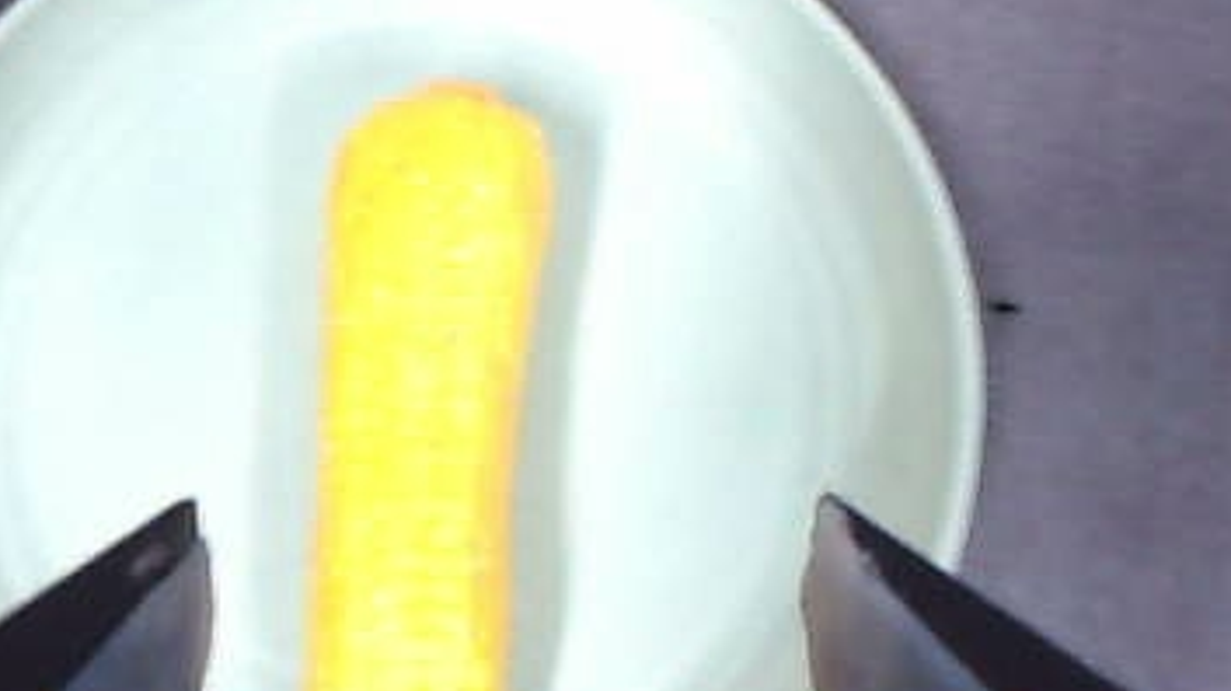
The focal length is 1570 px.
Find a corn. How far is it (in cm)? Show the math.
Location: (441, 190)
Edges: (321, 480), (512, 498)
Apparent span = √((512 − 321)² + (498 − 480)²) = 192 px
Real span ≈ 3.2 cm
Depth = focal length × real span / apparent span = 1570 × 3.2 / 192 = 26.2 cm
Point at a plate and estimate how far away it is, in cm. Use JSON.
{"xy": [78, 343], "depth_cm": 29.8}
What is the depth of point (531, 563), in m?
0.286
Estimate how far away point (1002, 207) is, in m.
0.303
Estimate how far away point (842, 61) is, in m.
0.284
